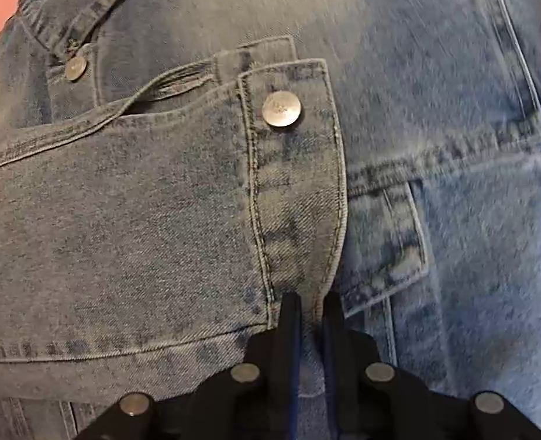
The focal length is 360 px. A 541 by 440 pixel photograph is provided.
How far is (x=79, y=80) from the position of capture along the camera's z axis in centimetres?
18.1

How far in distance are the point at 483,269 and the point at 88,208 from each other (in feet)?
0.577

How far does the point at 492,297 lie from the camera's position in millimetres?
115

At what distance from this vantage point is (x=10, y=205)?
17.0 cm

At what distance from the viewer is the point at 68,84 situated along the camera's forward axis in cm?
18.4

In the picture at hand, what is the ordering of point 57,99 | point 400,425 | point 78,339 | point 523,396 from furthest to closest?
point 57,99
point 78,339
point 523,396
point 400,425

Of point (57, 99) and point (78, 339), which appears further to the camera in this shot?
point (57, 99)

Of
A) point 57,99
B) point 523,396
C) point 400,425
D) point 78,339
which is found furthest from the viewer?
point 57,99

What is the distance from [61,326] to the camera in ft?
0.495

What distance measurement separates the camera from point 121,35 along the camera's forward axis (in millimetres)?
174

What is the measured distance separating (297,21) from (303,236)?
97mm

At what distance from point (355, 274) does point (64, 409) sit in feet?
0.554

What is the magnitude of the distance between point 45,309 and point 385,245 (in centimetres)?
16.8

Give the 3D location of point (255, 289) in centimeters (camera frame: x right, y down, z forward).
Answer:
(-0.6, 2.6, 13.3)

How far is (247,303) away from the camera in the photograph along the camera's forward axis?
5.23 inches

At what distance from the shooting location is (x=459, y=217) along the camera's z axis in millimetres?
122

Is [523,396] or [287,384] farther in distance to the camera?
[523,396]

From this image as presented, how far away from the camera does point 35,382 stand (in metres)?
0.153

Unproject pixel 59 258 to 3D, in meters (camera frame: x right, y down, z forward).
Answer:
(-0.108, 0.020, 0.157)

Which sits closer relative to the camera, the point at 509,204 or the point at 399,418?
the point at 399,418

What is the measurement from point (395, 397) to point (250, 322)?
7.3 centimetres

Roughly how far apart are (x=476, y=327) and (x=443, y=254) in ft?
0.107

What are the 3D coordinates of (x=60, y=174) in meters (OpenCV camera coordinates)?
(-0.112, -0.023, 0.164)
